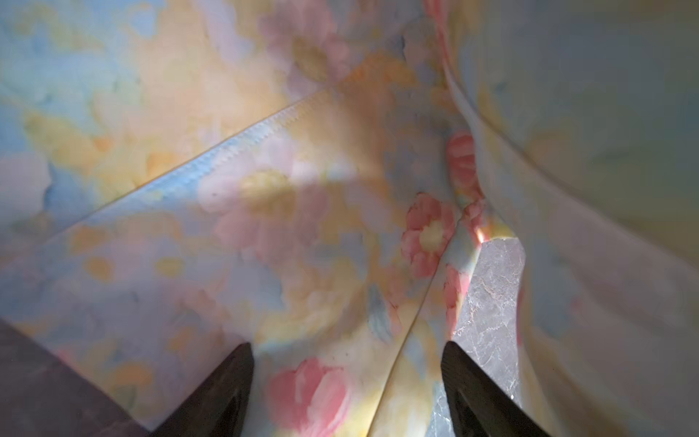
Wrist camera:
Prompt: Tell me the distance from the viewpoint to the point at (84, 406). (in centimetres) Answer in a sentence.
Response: The point at (84, 406) lies at roughly 6.9 centimetres from the camera.

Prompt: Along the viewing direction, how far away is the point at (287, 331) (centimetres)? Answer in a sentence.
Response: In camera coordinates, the point at (287, 331) has a depth of 10.1 centimetres.

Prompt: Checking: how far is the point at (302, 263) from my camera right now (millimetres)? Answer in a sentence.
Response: In camera coordinates, the point at (302, 263) has a depth of 108 millimetres.

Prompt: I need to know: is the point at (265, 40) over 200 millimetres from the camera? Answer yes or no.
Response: no

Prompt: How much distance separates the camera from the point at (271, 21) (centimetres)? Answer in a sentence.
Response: From where the picture was taken, the point at (271, 21) is about 10.7 centimetres away.

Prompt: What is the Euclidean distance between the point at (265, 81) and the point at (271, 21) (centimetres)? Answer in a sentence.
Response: The Euclidean distance from the point at (265, 81) to the point at (271, 21) measures 2.4 centimetres.

